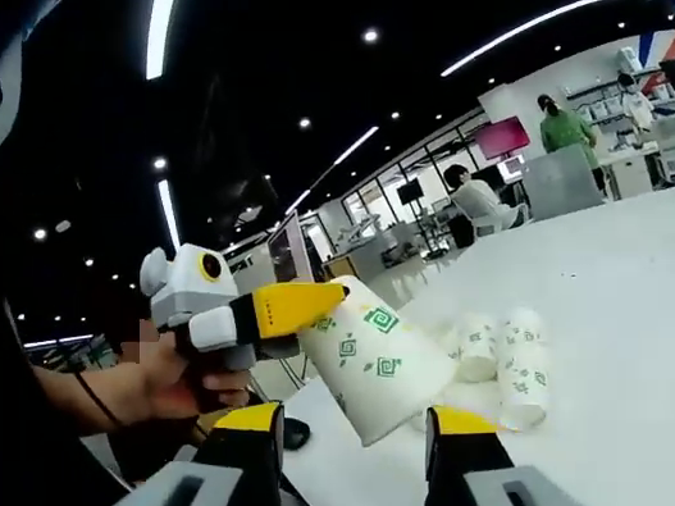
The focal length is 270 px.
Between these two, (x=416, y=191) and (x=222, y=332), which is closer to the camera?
(x=222, y=332)

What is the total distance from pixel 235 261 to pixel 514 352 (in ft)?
19.573

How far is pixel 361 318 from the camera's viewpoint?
133mm

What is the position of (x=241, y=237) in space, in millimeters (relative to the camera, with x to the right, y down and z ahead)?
(-2065, -355, 5568)

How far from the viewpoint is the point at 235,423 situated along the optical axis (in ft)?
0.261

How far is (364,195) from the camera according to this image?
5529 mm

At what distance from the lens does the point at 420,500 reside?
0.581 ft

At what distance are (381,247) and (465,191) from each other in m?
3.155

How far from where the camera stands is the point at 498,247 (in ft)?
2.872

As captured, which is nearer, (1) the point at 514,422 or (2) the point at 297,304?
(2) the point at 297,304

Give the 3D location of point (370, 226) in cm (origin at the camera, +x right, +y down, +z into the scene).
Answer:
(64.8, -53.0, 526.6)

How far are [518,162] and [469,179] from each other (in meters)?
0.928

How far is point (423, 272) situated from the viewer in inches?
155.96

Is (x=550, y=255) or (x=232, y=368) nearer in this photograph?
(x=232, y=368)

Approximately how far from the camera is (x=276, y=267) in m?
0.985

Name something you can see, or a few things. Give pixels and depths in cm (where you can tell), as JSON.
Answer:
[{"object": "held cup", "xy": [383, 358], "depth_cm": 11.7}, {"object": "desk", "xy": [633, 322]}]

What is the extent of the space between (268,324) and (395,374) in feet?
0.219

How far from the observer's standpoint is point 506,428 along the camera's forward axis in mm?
211
